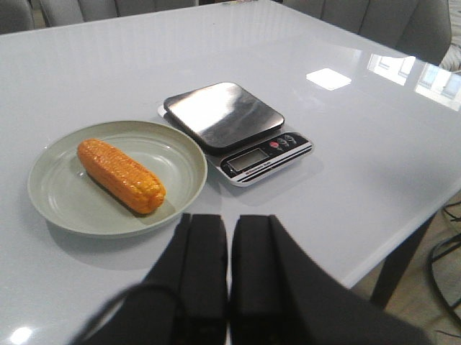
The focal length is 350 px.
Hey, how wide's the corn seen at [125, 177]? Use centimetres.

4.2 cm

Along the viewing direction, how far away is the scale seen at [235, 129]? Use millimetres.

479 mm

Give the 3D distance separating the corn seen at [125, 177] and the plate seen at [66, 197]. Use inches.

3.1 in

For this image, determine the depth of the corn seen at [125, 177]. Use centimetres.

37.9 cm

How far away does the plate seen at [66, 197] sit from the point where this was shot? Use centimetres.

39.9 cm

